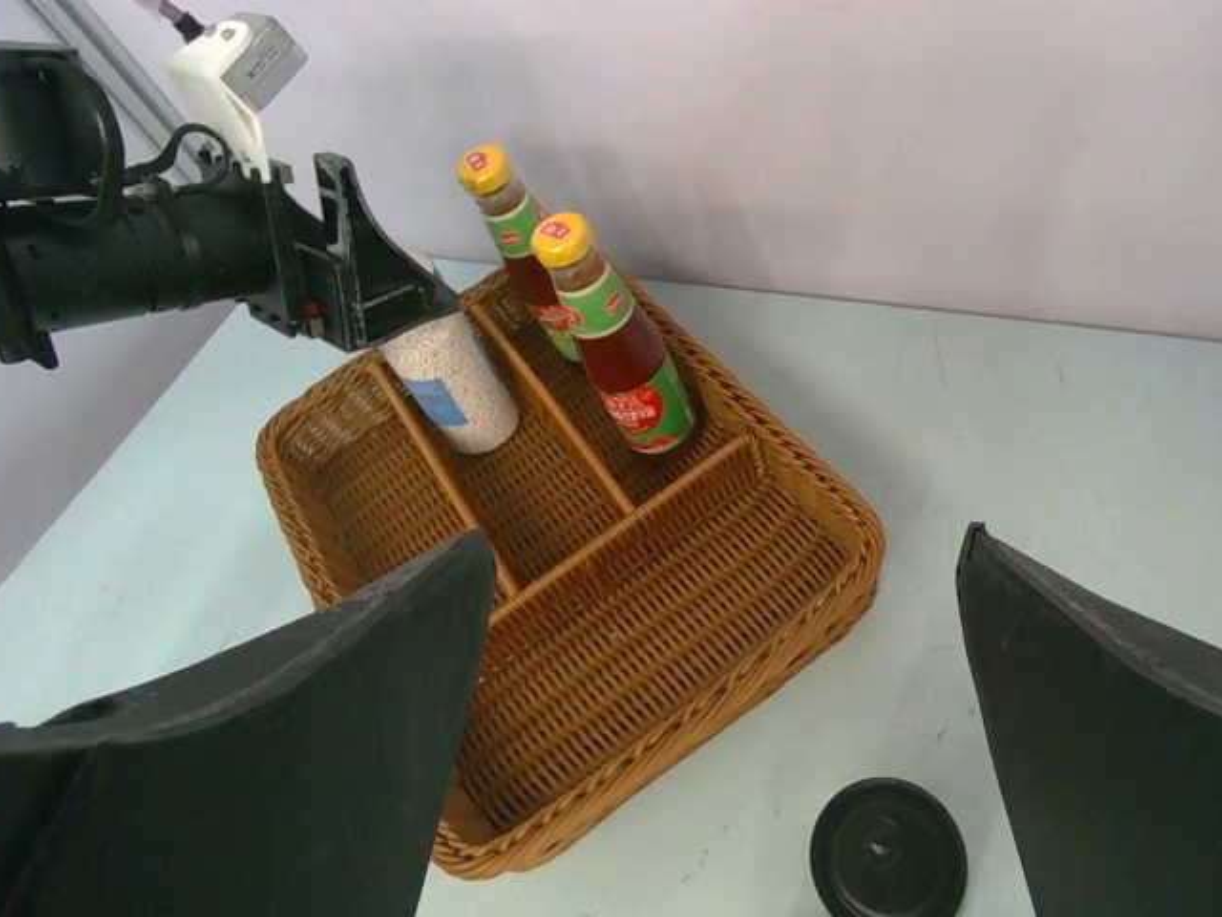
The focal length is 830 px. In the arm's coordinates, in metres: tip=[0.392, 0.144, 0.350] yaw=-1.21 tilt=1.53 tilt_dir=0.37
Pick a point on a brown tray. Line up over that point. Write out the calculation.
Brown tray: at (686, 568)
Going straight down, the gripper lands at: (844, 832)
Gap right in the image ~ -0.096 m
Gap up in the image ~ 0.183 m
Image right, in the arm's axes = (cos(yaw), sin(yaw)) = (cos(-1.21), sin(-1.21)) = (0.353, -0.936)
Image up, in the arm's axes = (-sin(yaw), cos(yaw)) = (0.936, 0.353)
Move = gap right * image right + gap up * image up = -0.096 * (0.353, -0.936) + 0.183 * (0.936, 0.353) = (0.137, 0.154) m
Goal = tip + move = (0.392, 0.144) + (0.137, 0.154) = (0.529, 0.298) m
Length of the move = sqrt(0.137**2 + 0.154**2) = 0.206 m
Lined up already (within 0.02 m)? 0.206 >= 0.02, so no
